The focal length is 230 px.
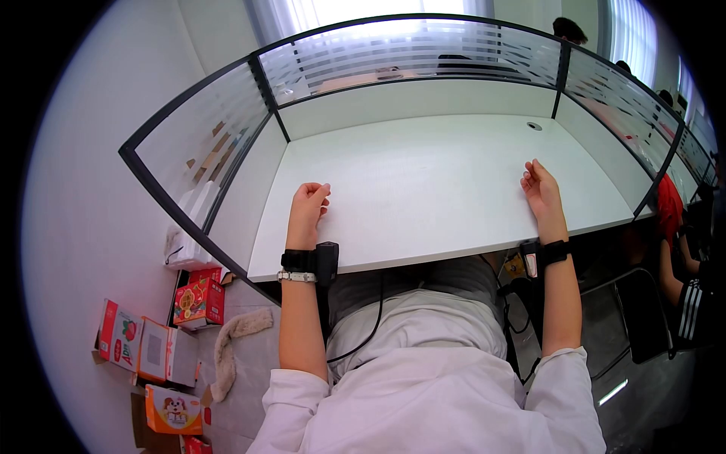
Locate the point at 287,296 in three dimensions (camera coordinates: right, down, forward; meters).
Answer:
(-0.142, 0.085, 0.348)

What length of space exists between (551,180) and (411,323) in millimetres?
387

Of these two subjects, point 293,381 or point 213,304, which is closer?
point 293,381

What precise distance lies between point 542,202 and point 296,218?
0.45 meters

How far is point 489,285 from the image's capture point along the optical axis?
19.23 inches

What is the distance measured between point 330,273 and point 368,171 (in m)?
0.42

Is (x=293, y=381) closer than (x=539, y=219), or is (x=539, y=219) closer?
(x=293, y=381)

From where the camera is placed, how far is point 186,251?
1247 mm

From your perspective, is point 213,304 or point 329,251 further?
point 213,304

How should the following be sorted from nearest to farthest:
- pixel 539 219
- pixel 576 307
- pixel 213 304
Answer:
pixel 576 307
pixel 539 219
pixel 213 304

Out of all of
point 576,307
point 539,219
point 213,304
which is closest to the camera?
point 576,307

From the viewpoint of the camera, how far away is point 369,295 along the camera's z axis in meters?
0.48

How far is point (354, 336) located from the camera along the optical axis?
0.42 meters

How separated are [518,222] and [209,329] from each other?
5.716ft

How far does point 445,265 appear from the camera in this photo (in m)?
0.52

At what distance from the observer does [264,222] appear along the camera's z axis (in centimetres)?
51.5

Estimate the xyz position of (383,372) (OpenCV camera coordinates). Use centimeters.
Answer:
(1.1, 18.7, 30.1)

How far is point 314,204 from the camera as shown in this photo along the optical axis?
391mm

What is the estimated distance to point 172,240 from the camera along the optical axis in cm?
114.2

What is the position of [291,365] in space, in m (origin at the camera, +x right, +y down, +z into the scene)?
(-0.134, 0.194, 0.315)

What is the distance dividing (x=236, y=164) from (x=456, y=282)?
546 mm

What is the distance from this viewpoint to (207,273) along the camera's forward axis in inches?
55.69

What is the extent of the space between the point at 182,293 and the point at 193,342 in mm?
344
